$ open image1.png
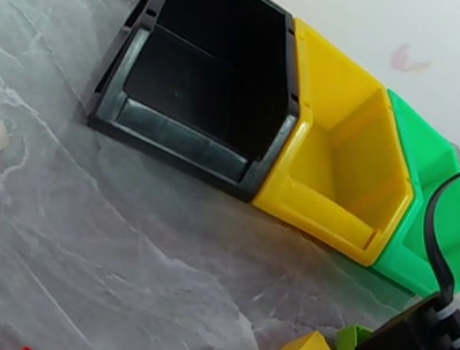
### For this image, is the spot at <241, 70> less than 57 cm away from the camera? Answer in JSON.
{"answer": true}

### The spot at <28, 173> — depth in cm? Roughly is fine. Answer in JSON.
{"answer_cm": 27}

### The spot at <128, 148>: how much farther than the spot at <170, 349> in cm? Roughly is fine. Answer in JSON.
{"answer_cm": 6}

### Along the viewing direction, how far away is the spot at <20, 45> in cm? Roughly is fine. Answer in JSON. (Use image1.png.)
{"answer_cm": 31}

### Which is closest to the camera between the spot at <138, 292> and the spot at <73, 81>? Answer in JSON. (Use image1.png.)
{"answer": "spot at <138, 292>"}

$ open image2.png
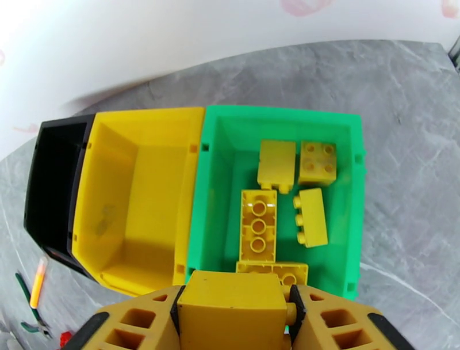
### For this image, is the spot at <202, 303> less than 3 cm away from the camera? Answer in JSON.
{"answer": false}

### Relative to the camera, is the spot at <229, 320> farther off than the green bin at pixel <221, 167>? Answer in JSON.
{"answer": false}

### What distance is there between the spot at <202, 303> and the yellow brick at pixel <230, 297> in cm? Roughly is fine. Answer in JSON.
{"answer_cm": 1}

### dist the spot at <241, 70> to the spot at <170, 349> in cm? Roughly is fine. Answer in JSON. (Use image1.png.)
{"answer_cm": 26}

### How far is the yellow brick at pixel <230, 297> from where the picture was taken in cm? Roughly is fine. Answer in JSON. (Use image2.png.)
{"answer_cm": 8}

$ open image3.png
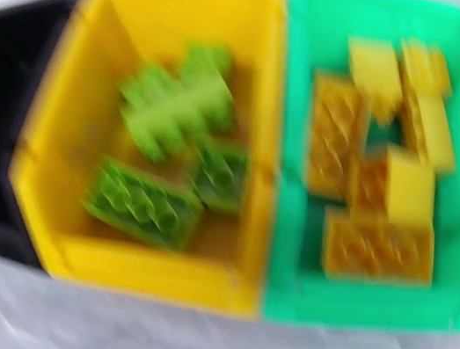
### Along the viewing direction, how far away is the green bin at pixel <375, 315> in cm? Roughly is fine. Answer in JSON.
{"answer_cm": 16}

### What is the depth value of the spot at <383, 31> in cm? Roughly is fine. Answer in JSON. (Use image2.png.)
{"answer_cm": 23}

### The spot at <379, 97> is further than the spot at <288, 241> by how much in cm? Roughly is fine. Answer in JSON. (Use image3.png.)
{"answer_cm": 6}

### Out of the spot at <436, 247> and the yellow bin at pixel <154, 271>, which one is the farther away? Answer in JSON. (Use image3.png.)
{"answer": "spot at <436, 247>"}

